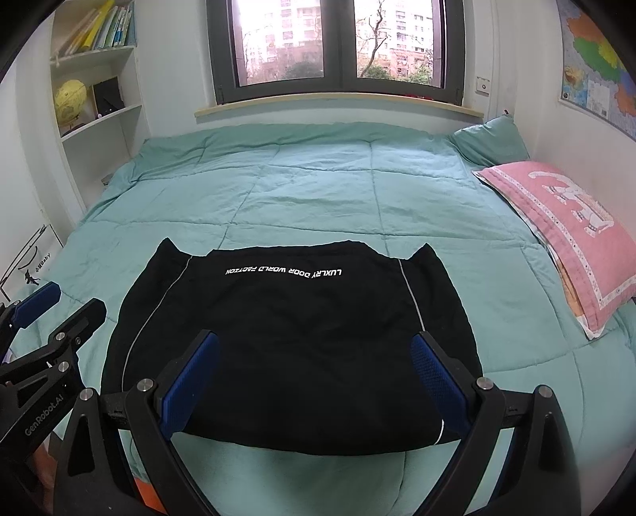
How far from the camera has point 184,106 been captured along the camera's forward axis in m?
0.843

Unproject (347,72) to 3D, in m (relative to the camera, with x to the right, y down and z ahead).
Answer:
(0.148, -0.852, 0.814)

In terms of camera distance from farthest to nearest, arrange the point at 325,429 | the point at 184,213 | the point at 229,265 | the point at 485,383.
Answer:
the point at 184,213 > the point at 229,265 > the point at 325,429 > the point at 485,383

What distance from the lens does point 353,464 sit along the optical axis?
8.11 inches

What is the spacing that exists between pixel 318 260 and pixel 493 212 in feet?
1.804

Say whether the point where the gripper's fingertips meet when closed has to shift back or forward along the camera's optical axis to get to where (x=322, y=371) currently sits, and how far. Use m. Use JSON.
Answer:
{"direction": "forward", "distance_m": 0.110}

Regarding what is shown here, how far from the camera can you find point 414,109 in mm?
819

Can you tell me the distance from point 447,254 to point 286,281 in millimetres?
338

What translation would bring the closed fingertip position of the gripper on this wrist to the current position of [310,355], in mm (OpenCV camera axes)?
(-4, 60, 122)

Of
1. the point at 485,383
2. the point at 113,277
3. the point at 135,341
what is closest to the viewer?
the point at 485,383

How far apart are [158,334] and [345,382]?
0.796 ft

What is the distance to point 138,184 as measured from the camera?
2.601 ft

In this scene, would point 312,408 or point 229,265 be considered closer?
point 312,408

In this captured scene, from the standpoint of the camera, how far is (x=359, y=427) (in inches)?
7.83

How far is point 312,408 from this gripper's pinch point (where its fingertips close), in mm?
134

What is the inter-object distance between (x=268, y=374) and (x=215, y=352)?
0.489ft

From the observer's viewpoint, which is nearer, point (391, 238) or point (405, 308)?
point (405, 308)

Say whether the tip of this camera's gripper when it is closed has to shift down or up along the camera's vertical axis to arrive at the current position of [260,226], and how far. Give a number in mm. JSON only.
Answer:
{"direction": "up", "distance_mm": 129}

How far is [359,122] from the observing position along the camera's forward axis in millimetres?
884

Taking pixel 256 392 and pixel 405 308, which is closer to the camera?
pixel 256 392

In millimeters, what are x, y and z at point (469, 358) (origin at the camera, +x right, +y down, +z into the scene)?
(178, 105, 223)

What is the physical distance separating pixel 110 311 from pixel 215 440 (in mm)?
358

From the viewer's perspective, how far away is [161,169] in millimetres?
852

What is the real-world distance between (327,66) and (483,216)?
0.885 meters

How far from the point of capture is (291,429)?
199mm

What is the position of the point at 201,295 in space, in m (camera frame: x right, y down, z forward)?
(-0.155, 0.040, 0.312)

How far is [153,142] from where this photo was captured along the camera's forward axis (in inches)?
35.53
